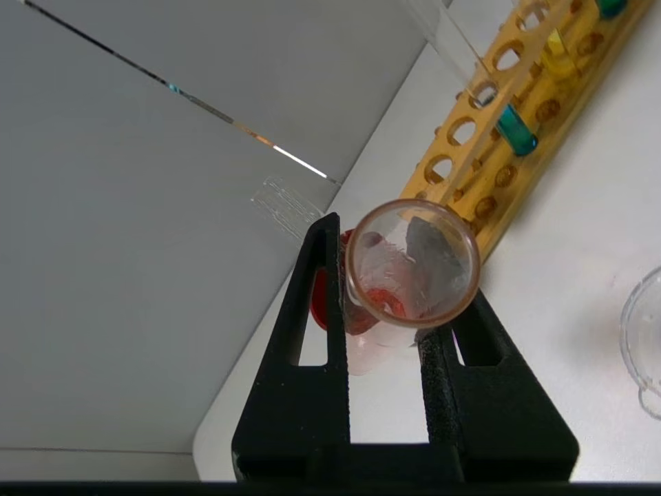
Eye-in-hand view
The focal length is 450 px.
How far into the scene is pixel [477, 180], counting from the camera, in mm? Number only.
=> 372
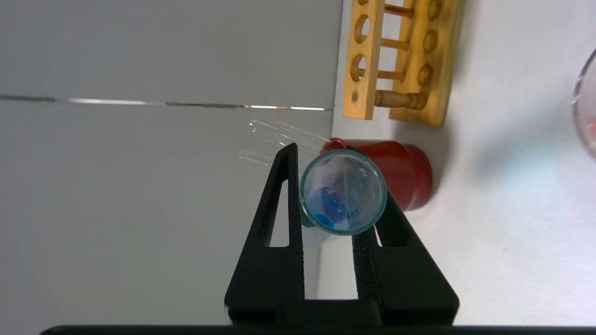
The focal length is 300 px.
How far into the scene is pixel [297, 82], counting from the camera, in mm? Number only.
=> 445
